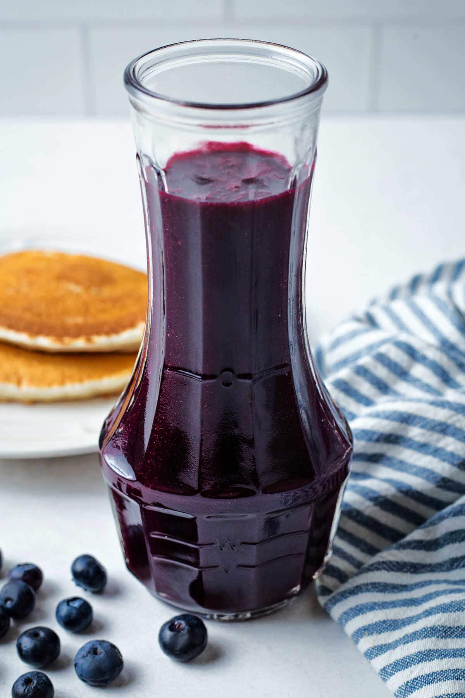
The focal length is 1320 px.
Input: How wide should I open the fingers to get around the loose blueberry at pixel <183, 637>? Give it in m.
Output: 0.016 metres
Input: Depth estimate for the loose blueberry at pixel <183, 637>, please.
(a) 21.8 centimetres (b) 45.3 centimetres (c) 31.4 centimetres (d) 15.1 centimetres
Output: b
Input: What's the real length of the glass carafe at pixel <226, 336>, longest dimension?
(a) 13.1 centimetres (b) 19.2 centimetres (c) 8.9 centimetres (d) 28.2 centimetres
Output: b
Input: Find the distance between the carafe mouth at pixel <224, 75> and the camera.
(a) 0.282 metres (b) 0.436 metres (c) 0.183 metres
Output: b
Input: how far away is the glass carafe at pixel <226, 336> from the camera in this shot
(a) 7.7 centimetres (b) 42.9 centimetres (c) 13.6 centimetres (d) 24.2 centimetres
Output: b
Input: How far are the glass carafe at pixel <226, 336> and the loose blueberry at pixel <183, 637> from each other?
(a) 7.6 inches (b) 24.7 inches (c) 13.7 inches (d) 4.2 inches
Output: d
